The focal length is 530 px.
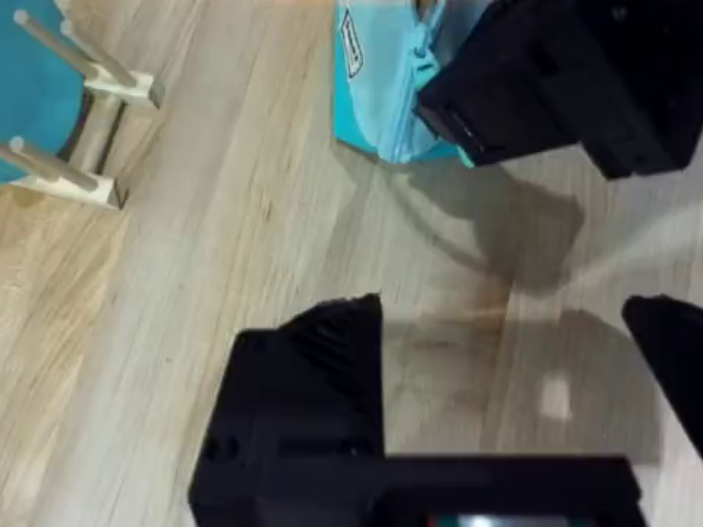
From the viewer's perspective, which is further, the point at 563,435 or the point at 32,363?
the point at 32,363

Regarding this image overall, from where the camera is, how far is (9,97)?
0.980 feet

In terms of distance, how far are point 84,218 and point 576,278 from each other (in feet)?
0.956

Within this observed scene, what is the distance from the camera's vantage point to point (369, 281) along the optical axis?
0.302 metres

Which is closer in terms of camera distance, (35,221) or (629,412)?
(629,412)

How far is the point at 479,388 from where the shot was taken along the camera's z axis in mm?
282

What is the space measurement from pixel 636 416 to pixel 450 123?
18.8 cm

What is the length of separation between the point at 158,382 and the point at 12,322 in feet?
0.325

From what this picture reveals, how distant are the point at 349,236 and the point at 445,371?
0.094 m

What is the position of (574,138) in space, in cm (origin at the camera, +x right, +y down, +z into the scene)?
(6.9, -3.9, 16.2)

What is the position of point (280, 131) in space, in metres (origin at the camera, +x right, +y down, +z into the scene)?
(-0.043, -0.080, 0.328)

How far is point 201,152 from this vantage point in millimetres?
333

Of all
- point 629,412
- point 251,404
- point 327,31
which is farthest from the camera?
point 327,31

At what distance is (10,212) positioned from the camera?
0.342 meters

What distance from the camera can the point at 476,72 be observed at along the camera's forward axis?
6.60 inches

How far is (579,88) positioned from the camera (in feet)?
0.483

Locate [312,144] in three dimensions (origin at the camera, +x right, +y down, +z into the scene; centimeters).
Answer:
(-2.3, -7.2, 32.4)

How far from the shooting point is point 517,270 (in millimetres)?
291

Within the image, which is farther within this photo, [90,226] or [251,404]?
[90,226]

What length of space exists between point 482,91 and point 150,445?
0.256 m

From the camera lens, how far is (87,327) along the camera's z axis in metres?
0.321

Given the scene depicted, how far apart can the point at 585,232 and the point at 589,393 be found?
0.088 metres

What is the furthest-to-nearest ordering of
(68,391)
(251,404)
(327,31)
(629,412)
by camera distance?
(327,31) → (68,391) → (629,412) → (251,404)
